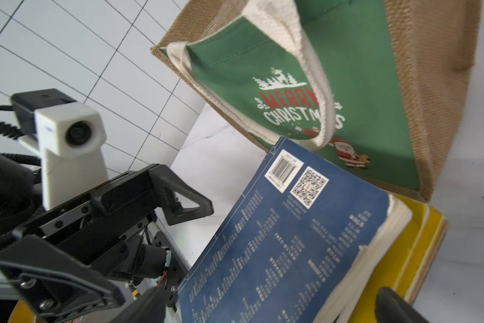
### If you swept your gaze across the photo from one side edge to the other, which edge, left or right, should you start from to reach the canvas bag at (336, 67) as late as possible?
left

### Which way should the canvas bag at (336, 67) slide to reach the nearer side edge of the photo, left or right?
right

